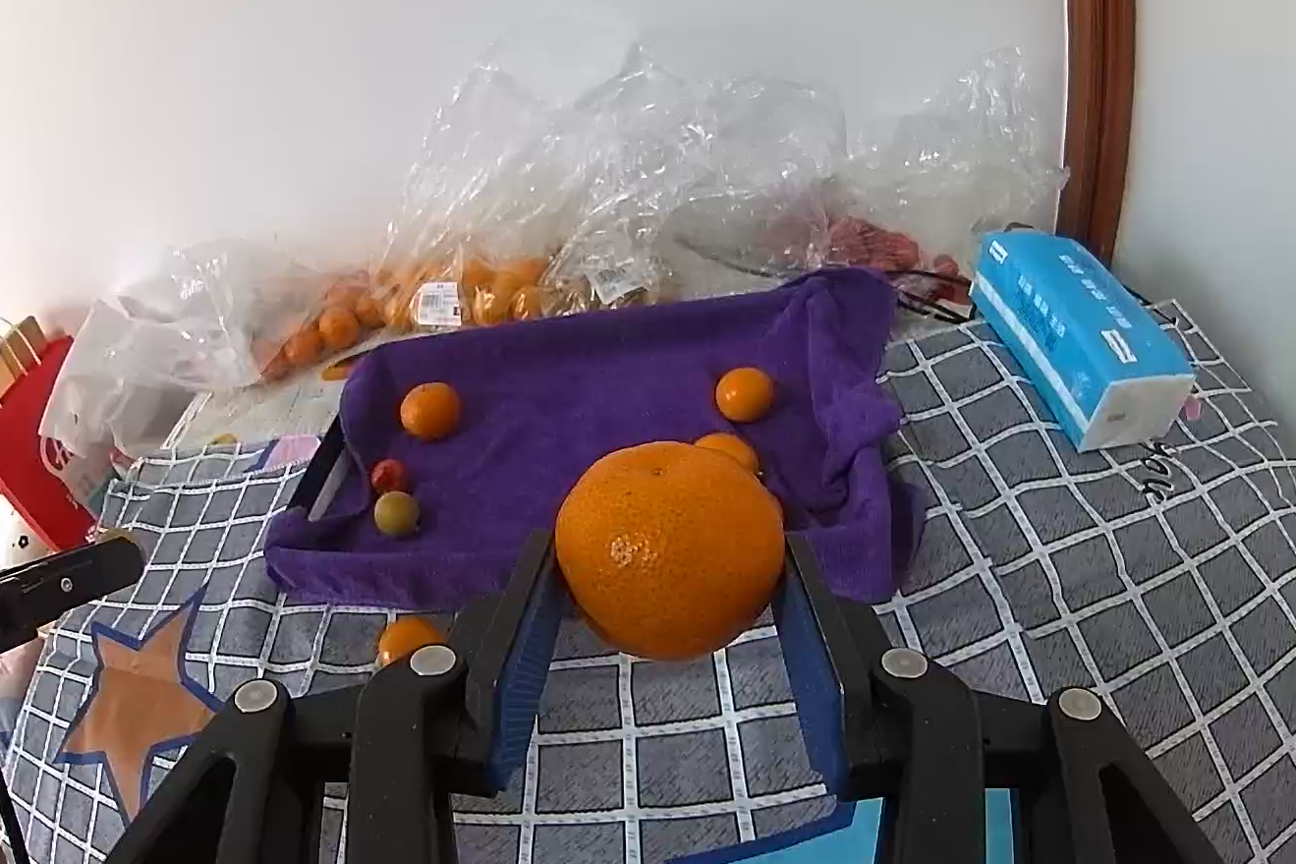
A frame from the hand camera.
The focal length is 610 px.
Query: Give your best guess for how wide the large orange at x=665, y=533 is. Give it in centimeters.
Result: Best guess: 4.2 cm.
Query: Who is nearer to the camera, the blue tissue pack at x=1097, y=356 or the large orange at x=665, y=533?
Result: Closer: the large orange
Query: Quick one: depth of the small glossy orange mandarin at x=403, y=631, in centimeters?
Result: The camera is 24.4 cm from the small glossy orange mandarin at x=403, y=631.
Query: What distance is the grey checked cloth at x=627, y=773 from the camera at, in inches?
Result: 8.2 in from the camera.
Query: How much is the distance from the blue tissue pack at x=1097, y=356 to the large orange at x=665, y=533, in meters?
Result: Straight line: 0.285 m.
